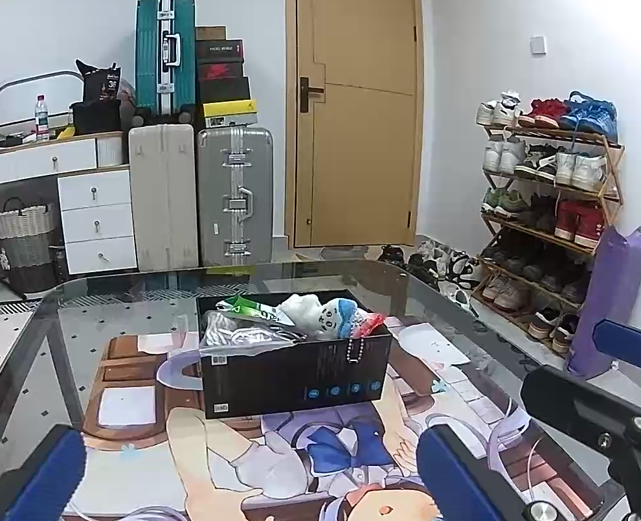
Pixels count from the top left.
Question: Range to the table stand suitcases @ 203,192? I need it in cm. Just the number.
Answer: 172.2

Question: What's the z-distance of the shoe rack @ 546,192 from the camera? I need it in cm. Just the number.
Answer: 161.1

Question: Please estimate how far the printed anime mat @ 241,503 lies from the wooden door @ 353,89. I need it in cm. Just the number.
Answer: 242.5

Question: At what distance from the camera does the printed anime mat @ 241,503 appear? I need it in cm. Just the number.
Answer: 24.1

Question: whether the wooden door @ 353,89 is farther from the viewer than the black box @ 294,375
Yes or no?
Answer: yes

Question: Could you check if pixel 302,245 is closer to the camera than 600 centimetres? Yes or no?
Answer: yes

